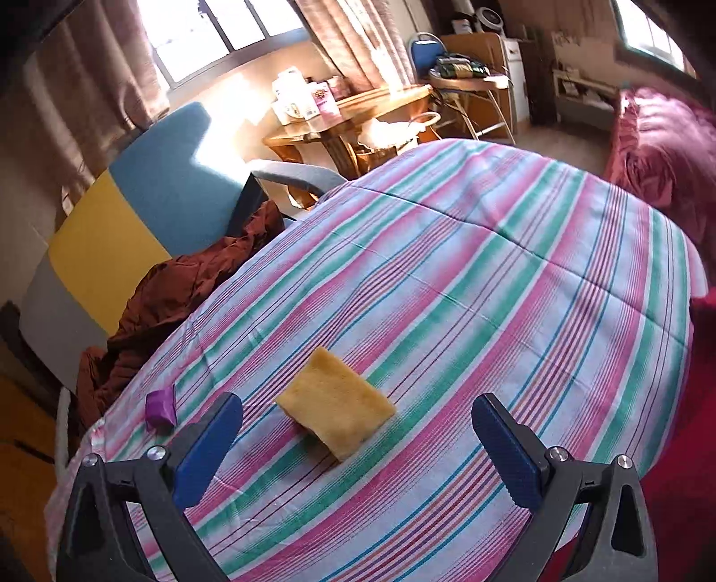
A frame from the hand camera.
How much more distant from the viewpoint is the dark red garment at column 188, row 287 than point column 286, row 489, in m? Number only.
0.275
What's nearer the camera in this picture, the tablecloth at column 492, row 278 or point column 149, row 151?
tablecloth at column 492, row 278
